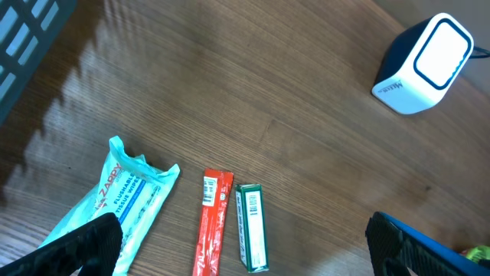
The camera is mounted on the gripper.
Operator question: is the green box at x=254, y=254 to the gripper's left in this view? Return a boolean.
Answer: False
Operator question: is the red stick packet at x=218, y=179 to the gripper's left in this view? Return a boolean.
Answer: True
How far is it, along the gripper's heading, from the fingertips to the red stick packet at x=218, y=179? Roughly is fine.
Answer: Roughly 0.17 m.
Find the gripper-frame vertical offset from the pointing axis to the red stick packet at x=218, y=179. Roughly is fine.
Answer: Down: 0.10 m.
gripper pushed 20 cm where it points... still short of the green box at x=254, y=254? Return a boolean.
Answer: False
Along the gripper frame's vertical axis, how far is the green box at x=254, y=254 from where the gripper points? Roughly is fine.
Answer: Down: 0.16 m.
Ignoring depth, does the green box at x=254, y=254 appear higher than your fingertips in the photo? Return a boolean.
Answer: False.
